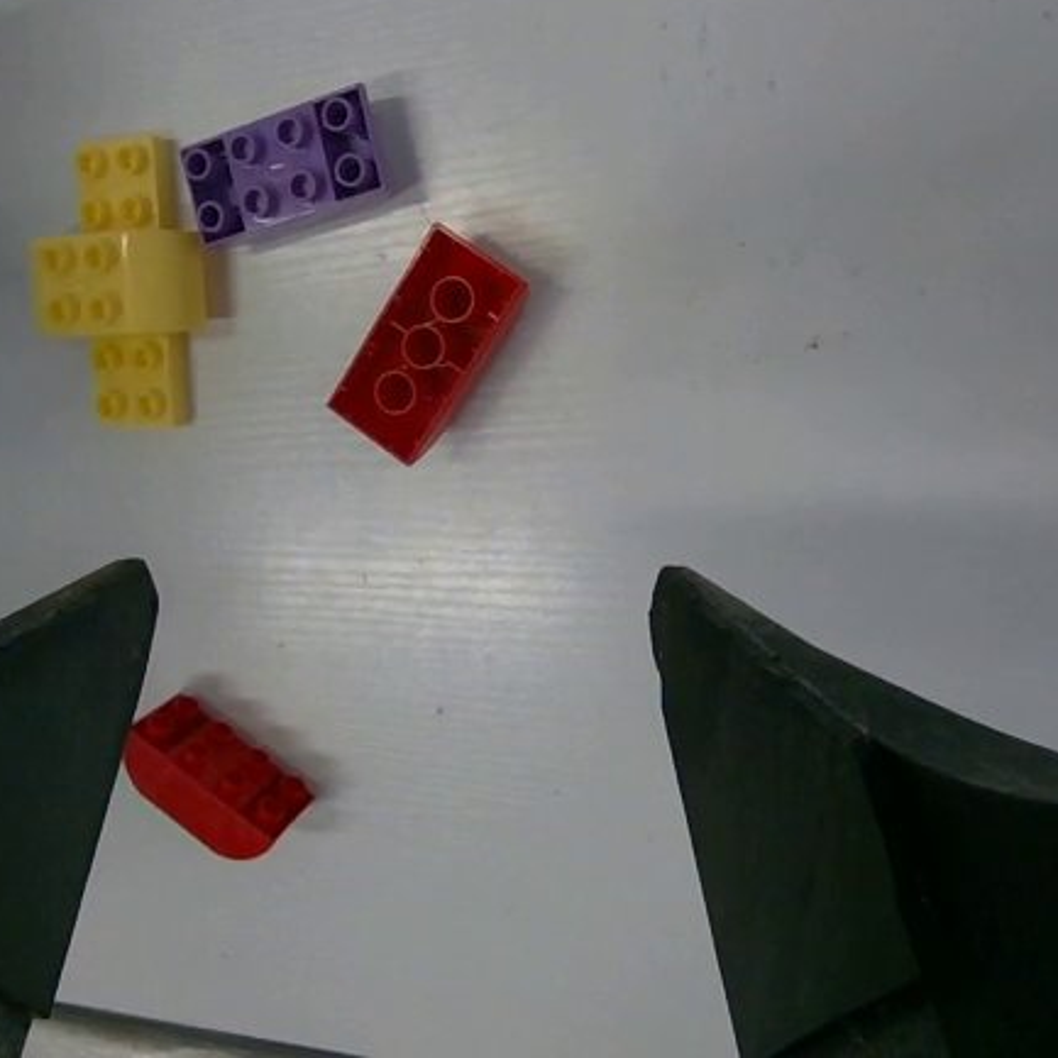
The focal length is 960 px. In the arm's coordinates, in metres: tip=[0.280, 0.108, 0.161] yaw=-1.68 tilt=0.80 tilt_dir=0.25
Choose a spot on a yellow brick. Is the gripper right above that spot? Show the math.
Yellow brick: at (101, 282)
Spot straight below the gripper: (593, 463)
Offset right in the image ≈ -0.149 m
Offset up in the image ≈ 0.055 m
Image right, in the arm's axes = (cos(yaw), sin(yaw)) = (cos(-1.68), sin(-1.68)) = (-0.109, -0.994)
Image up, in the arm's axes = (-sin(yaw), cos(yaw)) = (0.994, -0.109)
Move = offset right × image right + offset up × image up = -0.149 × (-0.109, -0.994) + 0.055 × (0.994, -0.109) = (0.071, 0.142) m
Target = tip + move = (0.280, 0.108) + (0.071, 0.142) = (0.351, 0.250) m
Length of the move = √(0.071² + 0.142²) = 0.159 m
Lined up (within 0.02 m)? 0.159 ≥ 0.02, so no
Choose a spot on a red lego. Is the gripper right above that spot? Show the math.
Red lego: at (438, 335)
Spot straight below the gripper: (593, 463)
Offset right in the image ≈ -0.041 m
Offset up in the image ≈ 0.038 m
Image right, in the arm's axes = (cos(yaw), sin(yaw)) = (cos(-1.68), sin(-1.68)) = (-0.109, -0.994)
Image up, in the arm's axes = (-sin(yaw), cos(yaw)) = (0.994, -0.109)
Move = offset right × image right + offset up × image up = -0.041 × (-0.109, -0.994) + 0.038 × (0.994, -0.109) = (0.042, 0.037) m
Target = tip + move = (0.280, 0.108) + (0.042, 0.037) = (0.322, 0.145) m
Length of the move = √(0.042² + 0.037²) = 0.056 m
Lined up (within 0.02 m)? 0.056 ≥ 0.02, so no
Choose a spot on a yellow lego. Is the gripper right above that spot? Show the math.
Yellow lego: at (138, 372)
Spot straight below the gripper: (593, 463)
Offset right in the image ≈ -0.151 m
Offset up in the image ≈ 0.026 m
Image right, in the arm's axes = (cos(yaw), sin(yaw)) = (cos(-1.68), sin(-1.68)) = (-0.109, -0.994)
Image up, in the arm's axes = (-sin(yaw), cos(yaw)) = (0.994, -0.109)
Move = offset right × image right + offset up × image up = -0.151 × (-0.109, -0.994) + 0.026 × (0.994, -0.109) = (0.042, 0.147) m
Target = tip + move = (0.280, 0.108) + (0.042, 0.147) = (0.322, 0.255) m
Length of the move = √(0.042² + 0.147²) = 0.153 m
Lined up (within 0.02 m)? 0.153 ≥ 0.02, so no
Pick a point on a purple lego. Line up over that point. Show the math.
Purple lego: at (306, 160)
Spot straight below the gripper: (593, 463)
Offset right in the image ≈ -0.082 m
Offset up in the image ≈ 0.090 m
Image right, in the arm's axes = (cos(yaw), sin(yaw)) = (cos(-1.68), sin(-1.68)) = (-0.109, -0.994)
Image up, in the arm's axes = (-sin(yaw), cos(yaw)) = (0.994, -0.109)
Move = offset right × image right + offset up × image up = -0.082 × (-0.109, -0.994) + 0.090 × (0.994, -0.109) = (0.098, 0.072) m
Target = tip + move = (0.280, 0.108) + (0.098, 0.072) = (0.378, 0.180) m
Length of the move = √(0.098² + 0.072²) = 0.122 m
Already lined up (within 0.02 m)? 0.122 ≥ 0.02, so no
